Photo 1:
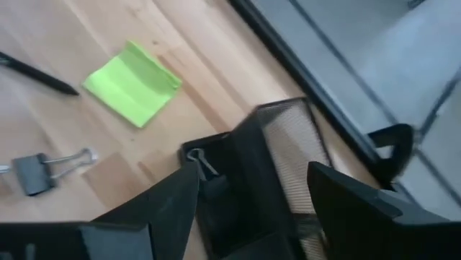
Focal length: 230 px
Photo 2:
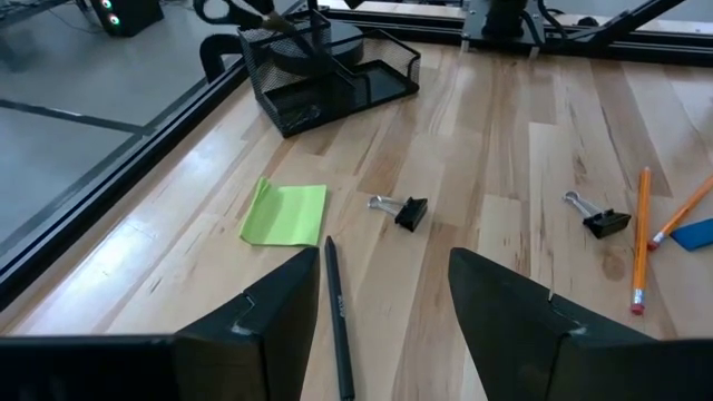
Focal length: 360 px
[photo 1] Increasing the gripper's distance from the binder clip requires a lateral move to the right.
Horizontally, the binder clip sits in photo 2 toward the right.
